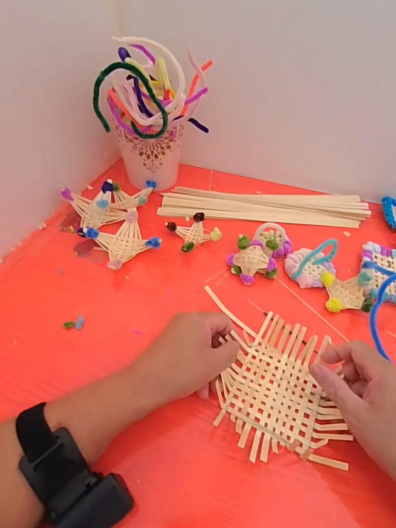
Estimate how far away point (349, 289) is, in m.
0.385
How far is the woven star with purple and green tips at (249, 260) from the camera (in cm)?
43.4
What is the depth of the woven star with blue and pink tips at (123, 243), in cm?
44.3
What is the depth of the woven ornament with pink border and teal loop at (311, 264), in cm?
42.6
